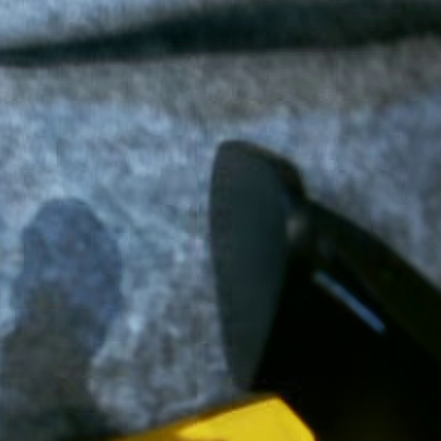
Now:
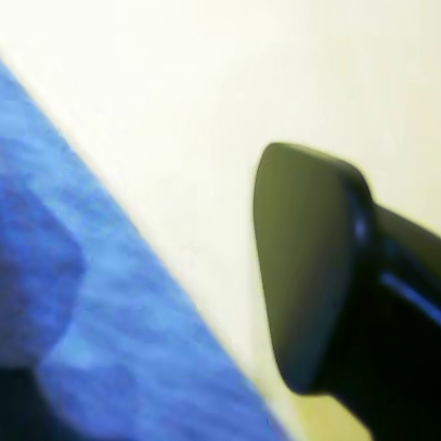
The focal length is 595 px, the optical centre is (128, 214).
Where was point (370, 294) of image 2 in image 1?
on the gripper
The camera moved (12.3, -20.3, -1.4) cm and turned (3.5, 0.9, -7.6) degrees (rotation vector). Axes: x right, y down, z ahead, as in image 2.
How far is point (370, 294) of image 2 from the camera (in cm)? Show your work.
Match in image 1: it moves with the camera, so can't triangulate
Depth by eye ≈ 7.7 cm
